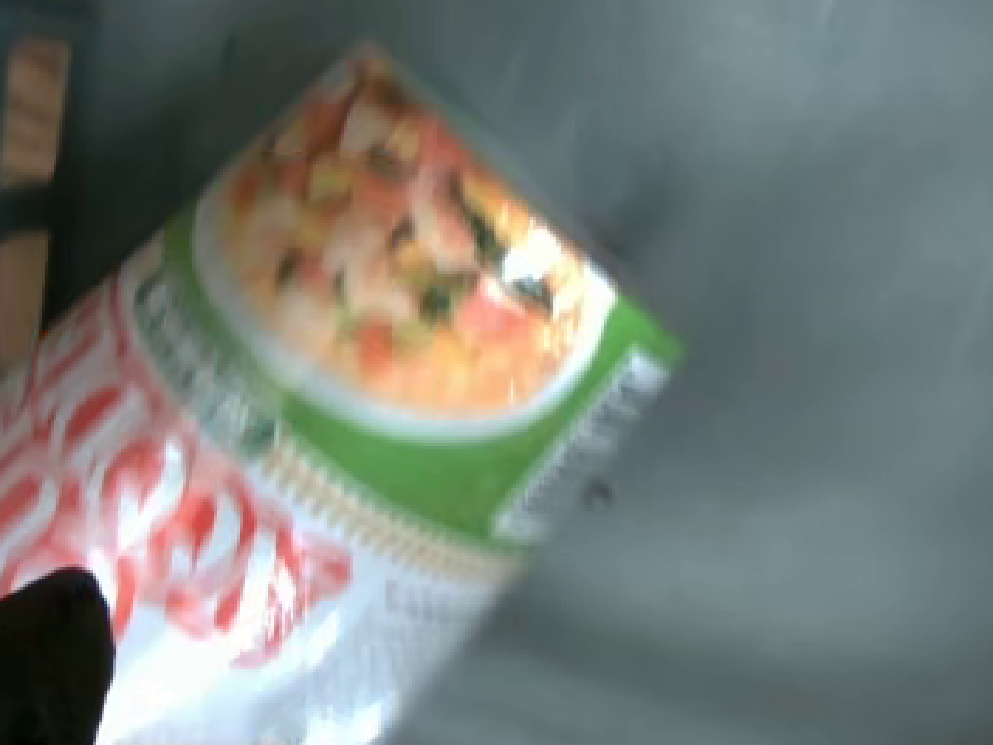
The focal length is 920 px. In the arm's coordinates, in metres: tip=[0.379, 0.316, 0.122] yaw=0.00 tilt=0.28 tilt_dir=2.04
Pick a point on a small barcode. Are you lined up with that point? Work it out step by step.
Small barcode: pixel (576, 461)
Going straight down, the gripper lands at: (605, 478)
Gap right in the picture ≈ -0.004 m
Gap up in the picture ≈ 0.002 m
Picture right, in the arm's axes = (cos(yaw), sin(yaw)) = (cos(0.00), sin(0.00)) = (1.000, 0.000)
Picture up, in the arm's axes = (-sin(yaw), cos(yaw)) = (0.000, 1.000)
Move = gap right × picture right + gap up × picture up = -0.004 × (1.000, 0.000) + 0.002 × (0.000, 1.000) = (-0.004, 0.002) m
Target = tip + move = (0.379, 0.316) + (-0.004, 0.002) = (0.375, 0.318) m
Distance to move = √((-0.004)² + 0.002²) = 0.004 m
Lined up (within 0.02 m)? 0.004 < 0.02, so yes
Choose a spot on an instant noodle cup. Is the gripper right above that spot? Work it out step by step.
Instant noodle cup: pixel (294, 435)
Going straight down, the gripper lands at: (605, 478)
Gap right in the picture ≈ -0.039 m
Gap up in the picture ≈ 0.010 m
Picture right, in the arm's axes = (cos(yaw), sin(yaw)) = (cos(0.00), sin(0.00)) = (1.000, 0.000)
Picture up, in the arm's axes = (-sin(yaw), cos(yaw)) = (0.000, 1.000)
Move = gap right × picture right + gap up × picture up = -0.039 × (1.000, 0.000) + 0.010 × (0.000, 1.000) = (-0.039, 0.010) m
Target = tip + move = (0.379, 0.316) + (-0.039, 0.010) = (0.340, 0.326) m
Distance to move = √((-0.039)² + 0.010²) = 0.040 m
Lined up (within 0.02 m)? 0.040 ≥ 0.02, so no
